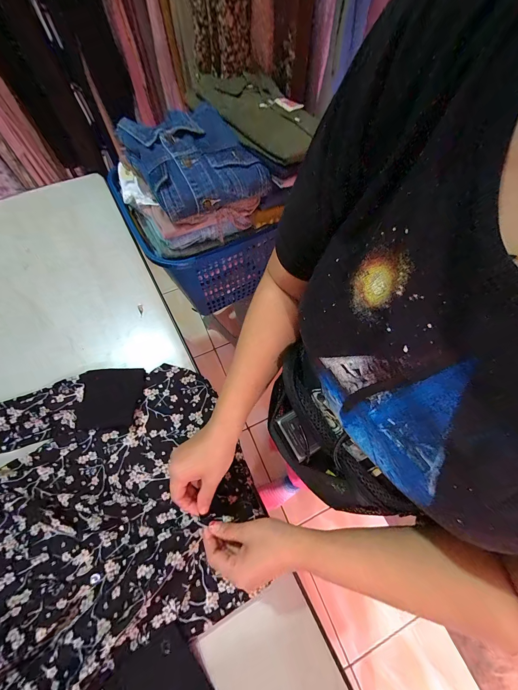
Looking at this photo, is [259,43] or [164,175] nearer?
[164,175]

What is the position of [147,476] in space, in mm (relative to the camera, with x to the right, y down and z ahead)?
(-161, 189, 403)

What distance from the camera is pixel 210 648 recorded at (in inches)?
13.94

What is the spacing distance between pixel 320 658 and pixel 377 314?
45.0 cm

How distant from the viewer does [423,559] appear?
270mm

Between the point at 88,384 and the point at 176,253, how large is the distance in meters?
0.32

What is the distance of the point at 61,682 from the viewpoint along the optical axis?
0.33 meters

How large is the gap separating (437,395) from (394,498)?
0.16 metres

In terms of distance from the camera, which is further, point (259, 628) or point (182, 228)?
point (182, 228)

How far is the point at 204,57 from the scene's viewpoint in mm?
846

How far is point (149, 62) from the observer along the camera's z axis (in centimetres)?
134.4

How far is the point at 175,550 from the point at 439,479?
1.075 feet

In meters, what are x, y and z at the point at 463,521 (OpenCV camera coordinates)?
(0.133, 0.115, 0.182)

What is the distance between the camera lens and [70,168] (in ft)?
3.94

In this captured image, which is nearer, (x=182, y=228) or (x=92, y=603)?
(x=92, y=603)

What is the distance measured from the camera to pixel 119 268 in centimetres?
70.9

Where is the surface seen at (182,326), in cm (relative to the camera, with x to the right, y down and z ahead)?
(-35.6, -8.8, 130.5)

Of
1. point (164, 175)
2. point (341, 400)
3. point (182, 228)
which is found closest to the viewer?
point (341, 400)

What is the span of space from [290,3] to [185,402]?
908mm

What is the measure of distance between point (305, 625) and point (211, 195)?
2.221 feet

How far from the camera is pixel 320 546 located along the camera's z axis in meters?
0.30

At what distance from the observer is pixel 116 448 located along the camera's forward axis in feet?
1.42

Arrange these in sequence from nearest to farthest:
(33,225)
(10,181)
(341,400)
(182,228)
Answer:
(341,400) → (182,228) → (33,225) → (10,181)
